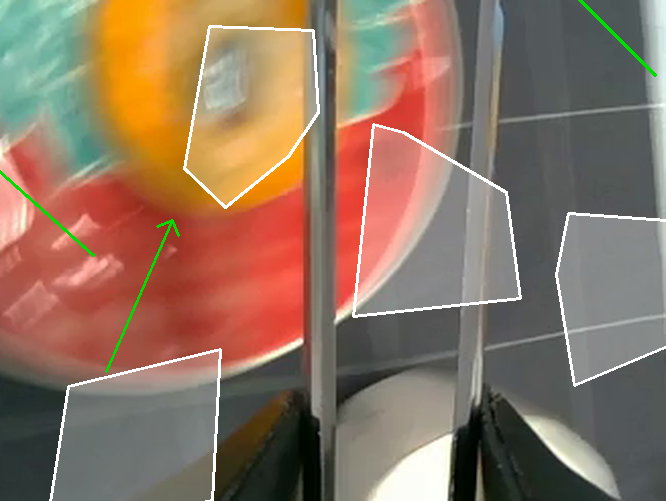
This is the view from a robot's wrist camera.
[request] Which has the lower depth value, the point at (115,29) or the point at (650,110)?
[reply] The nearer to the camera, of the point at (115,29) and the point at (650,110), is the point at (115,29).
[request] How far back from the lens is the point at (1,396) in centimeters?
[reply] The point at (1,396) sits 31.2 cm from the camera.
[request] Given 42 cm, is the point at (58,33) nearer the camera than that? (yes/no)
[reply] yes
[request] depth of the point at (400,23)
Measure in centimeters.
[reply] The point at (400,23) lies at roughly 31.2 cm from the camera.
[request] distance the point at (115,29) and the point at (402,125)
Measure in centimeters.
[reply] The point at (115,29) and the point at (402,125) sit about 10.8 cm from each other.
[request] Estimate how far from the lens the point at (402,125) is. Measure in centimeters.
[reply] Looking through the camera, the point at (402,125) is about 31.5 cm away.
